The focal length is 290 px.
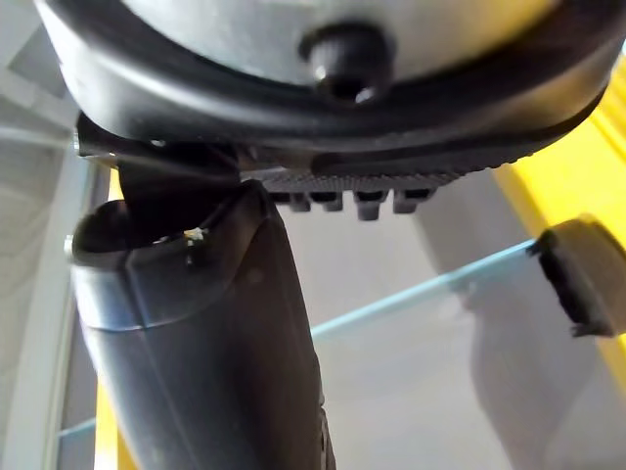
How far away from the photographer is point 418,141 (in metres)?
0.060

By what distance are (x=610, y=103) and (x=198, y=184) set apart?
308 millimetres

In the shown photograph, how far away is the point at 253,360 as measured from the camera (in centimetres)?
6.4

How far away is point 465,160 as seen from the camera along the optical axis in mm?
66

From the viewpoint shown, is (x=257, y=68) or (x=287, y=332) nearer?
(x=257, y=68)

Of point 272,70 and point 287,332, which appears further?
point 287,332

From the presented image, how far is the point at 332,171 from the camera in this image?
6.9cm

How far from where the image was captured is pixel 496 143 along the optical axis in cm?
6.2

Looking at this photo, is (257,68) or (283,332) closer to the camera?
(257,68)

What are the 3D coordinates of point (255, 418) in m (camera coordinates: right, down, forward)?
(-0.014, 0.040, 0.067)

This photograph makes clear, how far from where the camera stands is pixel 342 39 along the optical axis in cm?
4.6

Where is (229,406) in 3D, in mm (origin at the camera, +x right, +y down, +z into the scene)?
(-19, 35, 62)

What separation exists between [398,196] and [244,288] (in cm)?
5.3

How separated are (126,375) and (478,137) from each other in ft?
0.275

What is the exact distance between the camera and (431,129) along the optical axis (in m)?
0.058

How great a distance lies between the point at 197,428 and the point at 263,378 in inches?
0.63

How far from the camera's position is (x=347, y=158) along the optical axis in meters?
0.065

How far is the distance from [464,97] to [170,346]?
0.238 ft

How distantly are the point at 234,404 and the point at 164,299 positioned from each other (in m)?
0.028

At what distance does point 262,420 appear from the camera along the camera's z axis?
0.223 ft

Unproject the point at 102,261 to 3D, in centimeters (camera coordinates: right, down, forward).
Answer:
(-3.7, 0.4, 5.1)
